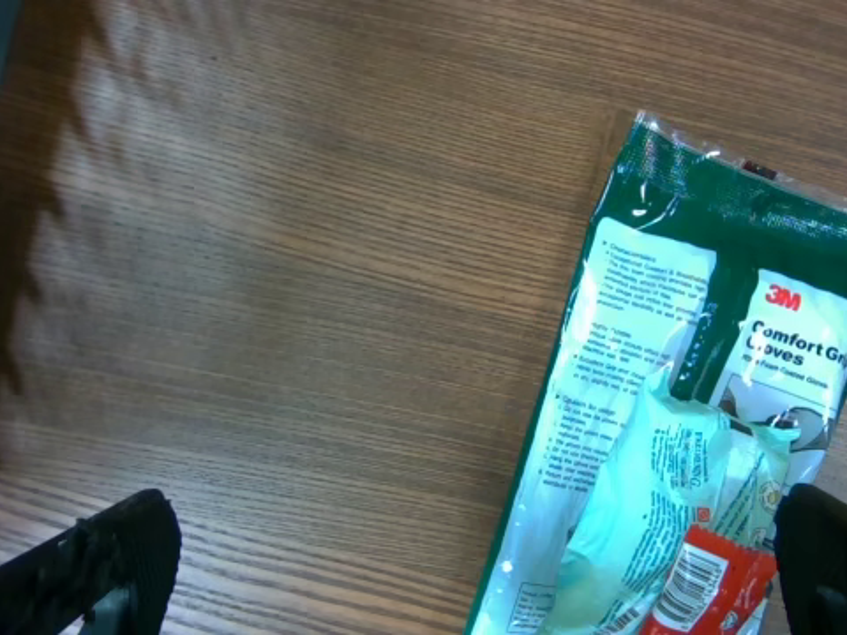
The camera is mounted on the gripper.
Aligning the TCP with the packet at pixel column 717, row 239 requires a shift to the right.
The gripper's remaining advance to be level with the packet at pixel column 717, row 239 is 6.4 inches.
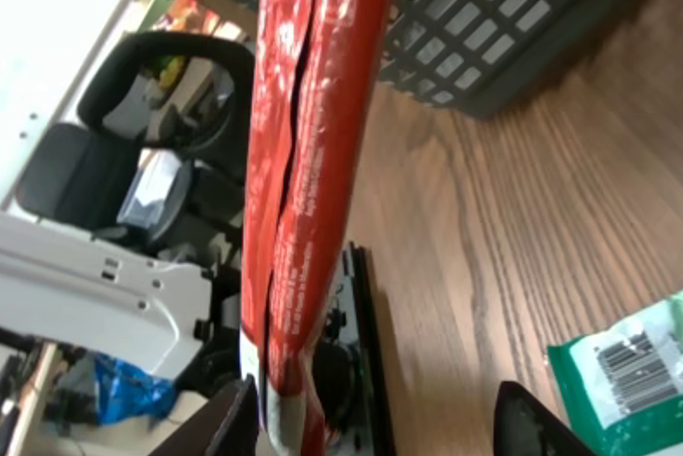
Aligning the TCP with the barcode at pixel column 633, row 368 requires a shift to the right.
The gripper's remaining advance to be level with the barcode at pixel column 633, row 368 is 6.5 inches.
